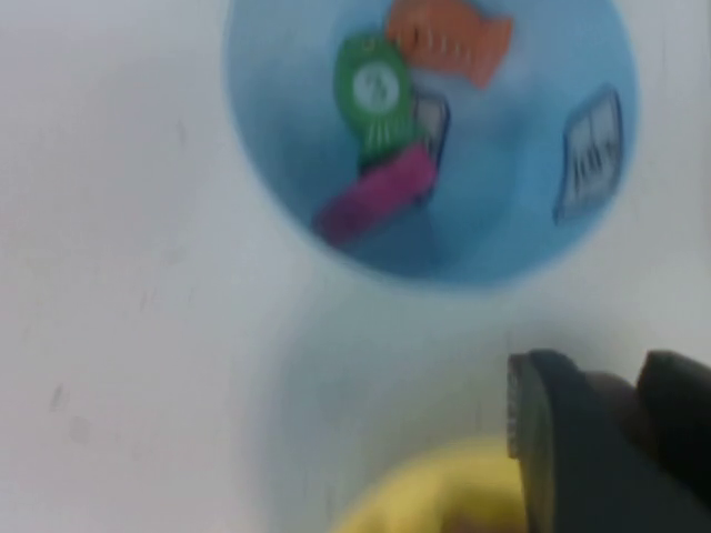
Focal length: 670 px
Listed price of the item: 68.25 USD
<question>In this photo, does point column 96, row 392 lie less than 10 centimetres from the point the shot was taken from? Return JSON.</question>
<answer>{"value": false}</answer>
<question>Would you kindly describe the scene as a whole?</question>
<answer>A round blue container holding small objects in orange, green, pink and grey tones rests on a pale surface. Part of a yellow item is visible at the bottom of the view, close to dark gripper fingers at the lower right. The image is noticeably out of focus.</answer>
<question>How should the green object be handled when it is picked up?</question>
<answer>It should be grasped gently and lifted carefully so that the items touching it are not disturbed.</answer>
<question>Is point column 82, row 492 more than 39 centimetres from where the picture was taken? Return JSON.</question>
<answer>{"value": false}</answer>
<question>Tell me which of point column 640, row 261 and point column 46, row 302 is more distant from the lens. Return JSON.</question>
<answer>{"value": "point column 640, row 261"}</answer>
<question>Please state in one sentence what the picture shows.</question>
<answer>The picture is a blurry view, taken from beside a dark gripper, of several small colourful objects in a round blue container and part of a yellow item on a pale surface.</answer>
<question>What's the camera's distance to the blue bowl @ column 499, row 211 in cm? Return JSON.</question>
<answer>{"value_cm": 24.4}</answer>
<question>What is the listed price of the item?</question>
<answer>The listed price of the item is 68.25 USD.</answer>
